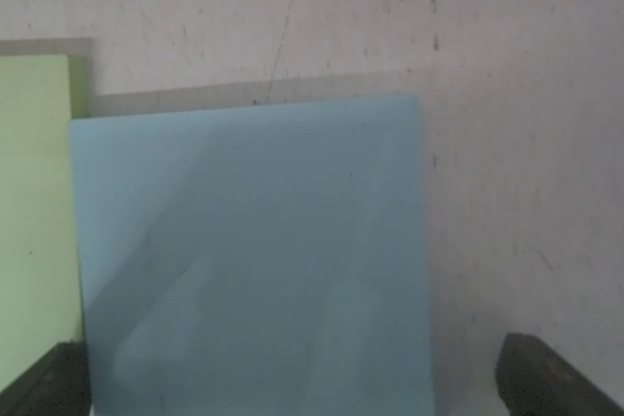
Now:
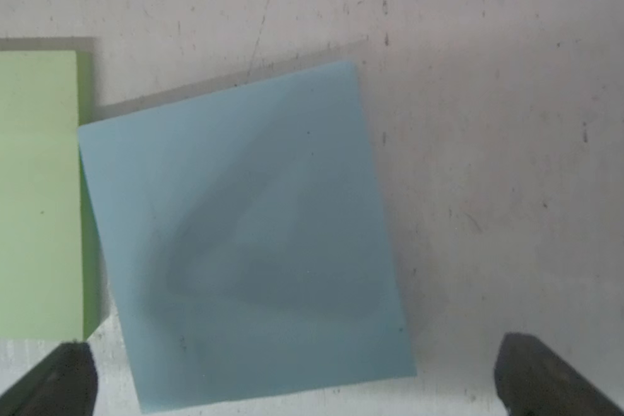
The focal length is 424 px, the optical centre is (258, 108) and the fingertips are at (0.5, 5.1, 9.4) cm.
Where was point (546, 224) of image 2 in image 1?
out of view
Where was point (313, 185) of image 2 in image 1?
[354, 222]
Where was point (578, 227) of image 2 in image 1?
out of view
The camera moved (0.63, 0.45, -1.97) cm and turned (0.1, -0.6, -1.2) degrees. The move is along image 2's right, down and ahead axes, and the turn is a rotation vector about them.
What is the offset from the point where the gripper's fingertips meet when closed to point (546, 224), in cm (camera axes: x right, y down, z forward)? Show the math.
In image 1: out of view, so can't triangulate
Depth by eye ~ 11.2 cm
Right of the camera ~ 7.6 cm
Down from the camera ~ 2.8 cm
Offset = (right, down, depth) - fingertips = (7.6, 2.8, 11.2) - (0.5, 5.1, 9.4) = (7.1, -2.3, 1.8) cm
Between the fingers? no
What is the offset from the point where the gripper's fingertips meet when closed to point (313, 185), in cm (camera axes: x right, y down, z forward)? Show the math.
In image 1: (354, 222)
Lens distortion: small
Without the rotation = (354, 222) rotated by (-0.1, 0.6, 1.2) degrees = (356, 225)
Parallax in x = 356 - 313 = 43 px
Pixels from centre = 356 - 258 = 98 px
Depth = (focal length * move right - pixels from centre * move ahead) / parallax = (424 * 0.63 - 98 * (-1.97)) / 43 = (267.12 - (-193.06)) / 43 = 460.18 / 43 = 10.7 cm
Right of the camera = (x - centre x) * depth / focal length = (313 - 258) * 10.7 / 424 = 1.4 cm
Down from the camera = (y - centre y) * depth / focal length = (185 - 108) * 10.7 / 424 = 1.9 cm
Offset = (right, down, depth) - fingertips = (1.4, 1.9, 10.7) - (0.5, 5.1, 9.4) = (0.9, -3.2, 1.3) cm
Between the fingers? no
